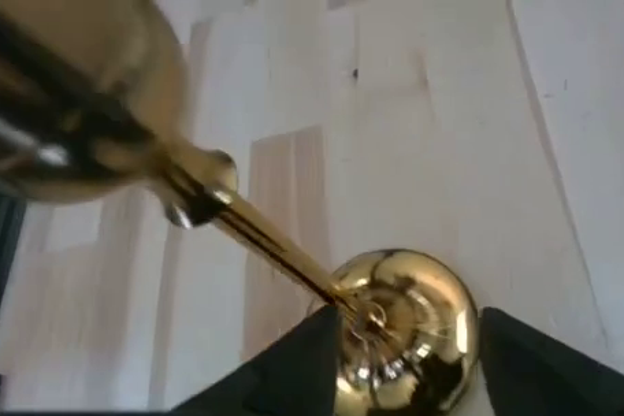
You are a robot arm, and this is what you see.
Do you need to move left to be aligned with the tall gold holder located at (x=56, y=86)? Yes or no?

yes

